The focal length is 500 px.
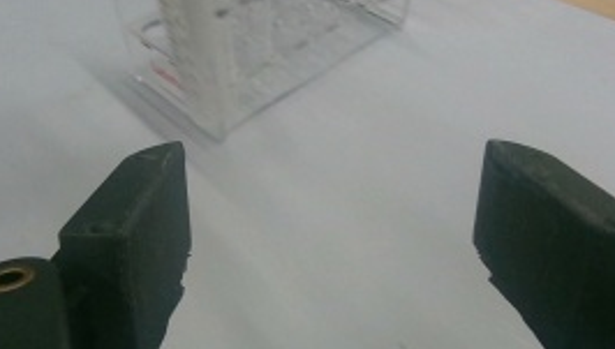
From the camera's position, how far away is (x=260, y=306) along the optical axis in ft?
0.63

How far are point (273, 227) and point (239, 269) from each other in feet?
0.08

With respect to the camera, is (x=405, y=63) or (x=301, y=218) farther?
(x=405, y=63)

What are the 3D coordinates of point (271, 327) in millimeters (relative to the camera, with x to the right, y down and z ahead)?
(-14, 57, 187)

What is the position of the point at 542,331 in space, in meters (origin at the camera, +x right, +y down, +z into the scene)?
(0.039, 0.026, 0.084)

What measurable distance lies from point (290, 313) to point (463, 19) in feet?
0.80

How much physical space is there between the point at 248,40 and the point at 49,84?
0.418 ft

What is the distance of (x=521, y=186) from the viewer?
0.294 feet

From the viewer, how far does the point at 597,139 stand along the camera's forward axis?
0.26 m

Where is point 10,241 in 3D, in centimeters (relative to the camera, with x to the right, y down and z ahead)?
(-12.7, 2.9, 21.1)

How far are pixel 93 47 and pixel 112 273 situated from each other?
0.28 meters

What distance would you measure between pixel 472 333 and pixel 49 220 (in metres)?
0.18

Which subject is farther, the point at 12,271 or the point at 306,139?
the point at 306,139

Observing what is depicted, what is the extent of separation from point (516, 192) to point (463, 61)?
233 mm

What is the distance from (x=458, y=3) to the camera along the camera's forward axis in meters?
0.35

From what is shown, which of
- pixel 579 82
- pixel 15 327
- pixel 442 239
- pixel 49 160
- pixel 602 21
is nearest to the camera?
pixel 15 327

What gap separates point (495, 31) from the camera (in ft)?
1.08

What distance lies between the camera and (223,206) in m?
0.23

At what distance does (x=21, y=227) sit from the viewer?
0.22 metres

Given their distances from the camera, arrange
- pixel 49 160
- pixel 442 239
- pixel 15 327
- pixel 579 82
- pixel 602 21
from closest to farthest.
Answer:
pixel 15 327 → pixel 442 239 → pixel 49 160 → pixel 579 82 → pixel 602 21

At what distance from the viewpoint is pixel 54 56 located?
0.30 m

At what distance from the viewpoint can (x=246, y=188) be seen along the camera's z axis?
23.3cm

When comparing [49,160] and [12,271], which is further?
[49,160]
